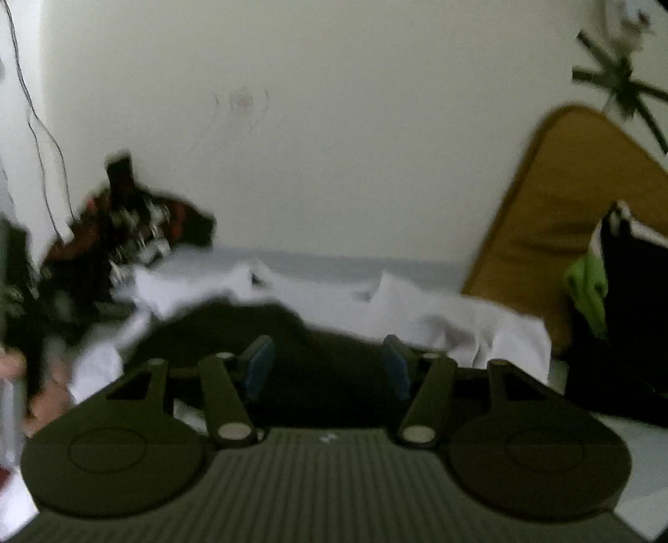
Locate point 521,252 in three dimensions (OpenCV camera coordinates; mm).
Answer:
(202, -26, 294)

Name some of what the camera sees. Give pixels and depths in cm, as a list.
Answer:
- mustard cushion (555, 233): 26.3 cm

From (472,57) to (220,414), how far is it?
0.33m

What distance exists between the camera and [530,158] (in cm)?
25.0

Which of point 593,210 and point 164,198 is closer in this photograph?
point 593,210

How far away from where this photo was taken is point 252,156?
1.177 ft

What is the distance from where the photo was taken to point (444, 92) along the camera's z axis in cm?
25.2

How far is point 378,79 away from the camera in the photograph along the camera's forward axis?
0.869 ft

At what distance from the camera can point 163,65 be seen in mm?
301

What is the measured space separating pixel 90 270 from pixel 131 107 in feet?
0.85

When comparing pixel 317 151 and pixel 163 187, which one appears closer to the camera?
pixel 317 151

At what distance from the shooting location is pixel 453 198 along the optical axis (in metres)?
0.31

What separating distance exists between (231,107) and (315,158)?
12.8cm

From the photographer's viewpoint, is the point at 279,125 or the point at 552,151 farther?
the point at 279,125

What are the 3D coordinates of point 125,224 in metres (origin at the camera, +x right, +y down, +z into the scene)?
(-0.362, -0.090, 0.435)

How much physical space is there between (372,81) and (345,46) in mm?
48

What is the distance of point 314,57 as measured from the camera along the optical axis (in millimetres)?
266

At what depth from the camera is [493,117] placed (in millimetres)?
249
